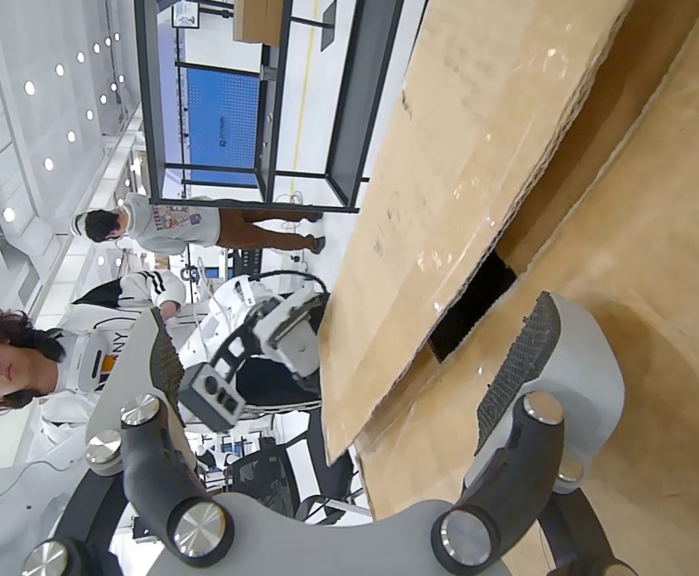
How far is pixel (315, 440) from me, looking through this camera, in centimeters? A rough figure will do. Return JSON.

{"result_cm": 132}

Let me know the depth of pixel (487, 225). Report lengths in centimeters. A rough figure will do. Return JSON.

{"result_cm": 13}

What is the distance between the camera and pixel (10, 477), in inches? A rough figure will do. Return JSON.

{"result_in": 17}

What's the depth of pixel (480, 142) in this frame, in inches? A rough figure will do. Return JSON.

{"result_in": 5}

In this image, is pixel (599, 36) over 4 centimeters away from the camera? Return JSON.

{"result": true}

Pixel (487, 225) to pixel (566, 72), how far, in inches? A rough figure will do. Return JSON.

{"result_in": 2}

